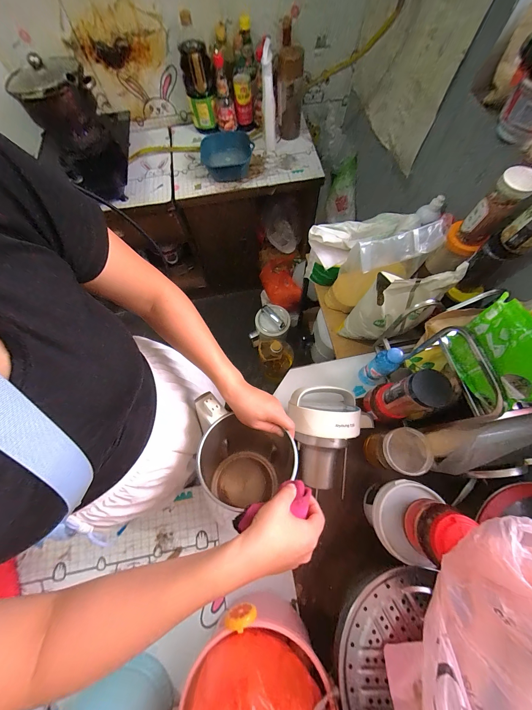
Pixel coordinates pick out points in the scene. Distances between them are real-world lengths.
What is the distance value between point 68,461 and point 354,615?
483 mm

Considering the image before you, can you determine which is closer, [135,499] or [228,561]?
[228,561]

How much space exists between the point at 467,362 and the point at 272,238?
1.23 meters

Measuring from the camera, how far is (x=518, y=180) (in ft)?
1.49

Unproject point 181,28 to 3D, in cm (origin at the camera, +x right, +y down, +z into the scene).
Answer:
(-29.3, -112.7, 86.7)

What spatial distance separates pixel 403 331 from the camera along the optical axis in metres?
0.63

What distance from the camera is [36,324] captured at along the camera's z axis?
0.591 ft

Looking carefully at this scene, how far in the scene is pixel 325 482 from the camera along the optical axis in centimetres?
50.8

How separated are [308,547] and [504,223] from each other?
0.67 meters

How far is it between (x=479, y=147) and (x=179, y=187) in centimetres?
92.2

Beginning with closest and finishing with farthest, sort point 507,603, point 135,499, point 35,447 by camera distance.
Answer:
point 35,447
point 507,603
point 135,499

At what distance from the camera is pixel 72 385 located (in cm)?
20.4

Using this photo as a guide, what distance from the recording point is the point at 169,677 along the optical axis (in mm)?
467

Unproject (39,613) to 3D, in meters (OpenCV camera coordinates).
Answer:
(-0.203, 0.230, 0.224)

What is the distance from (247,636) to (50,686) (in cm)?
28.7

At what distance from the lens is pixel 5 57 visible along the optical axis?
32.31 inches

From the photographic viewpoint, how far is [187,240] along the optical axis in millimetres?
1170

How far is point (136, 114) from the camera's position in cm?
103.3

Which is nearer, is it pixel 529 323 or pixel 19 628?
pixel 19 628

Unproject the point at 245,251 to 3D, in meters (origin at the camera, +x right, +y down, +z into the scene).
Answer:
(-0.104, -0.528, 1.277)

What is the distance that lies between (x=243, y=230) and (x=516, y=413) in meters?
1.12

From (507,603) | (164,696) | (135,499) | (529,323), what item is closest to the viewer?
(507,603)

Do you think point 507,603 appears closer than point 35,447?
No
